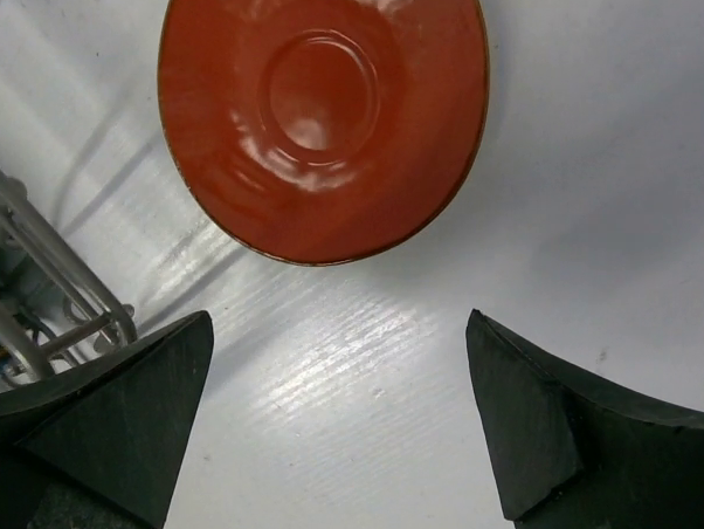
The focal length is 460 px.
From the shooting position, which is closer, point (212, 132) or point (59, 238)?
point (59, 238)

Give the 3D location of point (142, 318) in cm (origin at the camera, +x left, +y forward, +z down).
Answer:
(10.0, 21.7, 2.6)

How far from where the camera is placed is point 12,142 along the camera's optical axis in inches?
8.10

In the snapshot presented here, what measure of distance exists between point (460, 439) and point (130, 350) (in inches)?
5.84

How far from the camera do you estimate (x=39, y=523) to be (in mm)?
72

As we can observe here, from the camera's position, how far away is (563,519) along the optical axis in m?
0.080

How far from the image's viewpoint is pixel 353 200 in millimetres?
169

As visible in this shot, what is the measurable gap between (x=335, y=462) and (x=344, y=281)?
0.300 ft

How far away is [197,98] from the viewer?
0.168m

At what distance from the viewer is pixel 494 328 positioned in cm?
12.8

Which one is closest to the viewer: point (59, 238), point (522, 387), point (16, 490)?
point (16, 490)

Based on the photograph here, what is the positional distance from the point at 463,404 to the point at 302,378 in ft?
0.237

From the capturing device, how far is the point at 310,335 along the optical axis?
7.97 inches

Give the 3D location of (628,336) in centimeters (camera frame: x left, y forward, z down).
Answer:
(-10.7, 17.5, 2.8)

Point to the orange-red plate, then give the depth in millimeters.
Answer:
(322, 118), 166 millimeters

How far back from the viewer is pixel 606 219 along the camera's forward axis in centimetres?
16.6

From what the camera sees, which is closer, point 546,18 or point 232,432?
point 546,18

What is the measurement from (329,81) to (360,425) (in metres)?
0.147
